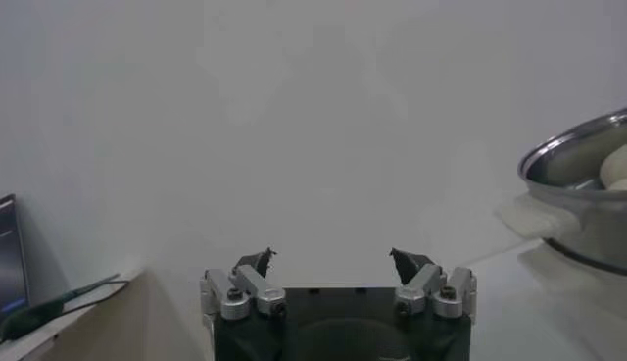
> is the surface at x=149, y=306 more distant from the lens than the surface at x=403, y=89
Yes or no?
Yes
> How far from the camera would you say the surface at x=403, y=100 is (centimeters)?
Approx. 58.7 cm
> What is the depth value of the surface at x=189, y=104 (centimeters)?
Approx. 61.8 cm
> At what distance from the camera does the surface at x=431, y=244 appear (centimeters)?
Approx. 63.7 cm
> How far does the surface at x=376, y=148 lie from the point of view of this shot (centimeters)?
Approx. 60.7 cm
> What distance separates the surface at x=55, y=91 from the camera (centimeters)?
Approx. 63.2 cm
> Based on this photo, what's the distance between the surface at x=431, y=244 and the surface at x=376, y=148 (centimeters)?
Approx. 22.1 cm
> The surface at x=55, y=91 is how far from the surface at x=403, y=100 (centimeters)?
Approx. 67.8 cm
